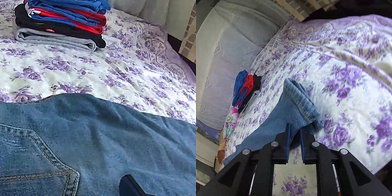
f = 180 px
point (114, 193) vs the purple-flowered bedspread located at (19, 67) nearer = point (114, 193)
point (94, 85) vs point (122, 165) nearer = point (122, 165)
point (39, 22) vs point (112, 115) nearer = point (112, 115)
point (23, 122) vs point (69, 12) nearer = point (23, 122)
line length point (69, 12) to the purple-flowered bedspread located at (19, 67) = 9.2 inches
distance from point (94, 85) to point (112, 115) = 4.4 inches
dist point (114, 193) to point (122, 165) = 1.3 inches
3D dist point (39, 22) to point (23, 122) = 13.9 inches
